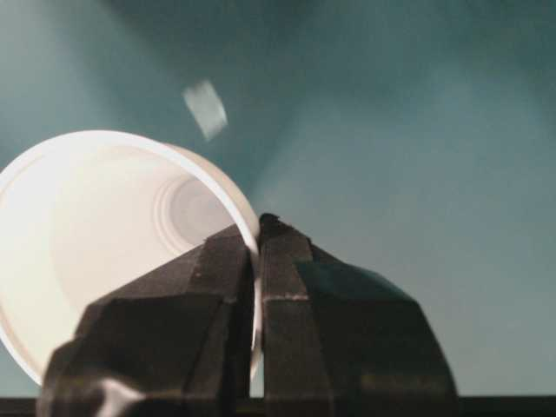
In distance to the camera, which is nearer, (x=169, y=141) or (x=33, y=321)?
(x=33, y=321)

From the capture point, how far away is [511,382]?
0.237 metres

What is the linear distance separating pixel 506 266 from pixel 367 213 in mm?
61

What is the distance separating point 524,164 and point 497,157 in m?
0.011

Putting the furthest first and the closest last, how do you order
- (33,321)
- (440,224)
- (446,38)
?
(440,224), (446,38), (33,321)

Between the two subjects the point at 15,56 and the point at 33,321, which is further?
the point at 15,56

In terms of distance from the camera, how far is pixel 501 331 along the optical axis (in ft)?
0.750

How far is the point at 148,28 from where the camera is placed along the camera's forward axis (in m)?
0.199

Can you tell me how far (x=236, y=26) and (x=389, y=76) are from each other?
0.058 metres

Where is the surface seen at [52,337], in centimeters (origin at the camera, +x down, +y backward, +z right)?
(2.7, -13.9, -6.1)

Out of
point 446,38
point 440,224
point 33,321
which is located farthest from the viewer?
point 440,224

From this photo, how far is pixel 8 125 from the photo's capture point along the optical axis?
0.715 ft

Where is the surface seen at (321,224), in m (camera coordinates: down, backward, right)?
(-0.004, -0.220, 0.013)

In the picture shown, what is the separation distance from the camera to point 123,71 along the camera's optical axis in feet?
0.674

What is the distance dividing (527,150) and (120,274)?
0.499 feet

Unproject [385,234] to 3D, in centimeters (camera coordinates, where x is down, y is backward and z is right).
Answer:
(0.0, -21.9, 3.9)

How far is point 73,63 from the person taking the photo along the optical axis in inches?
8.12

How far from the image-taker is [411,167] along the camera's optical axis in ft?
0.684

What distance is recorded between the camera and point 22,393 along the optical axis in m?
0.263

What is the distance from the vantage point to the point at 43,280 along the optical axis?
14.2 cm

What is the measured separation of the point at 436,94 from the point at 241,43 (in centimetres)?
7.4

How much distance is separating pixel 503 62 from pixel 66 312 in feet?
0.544
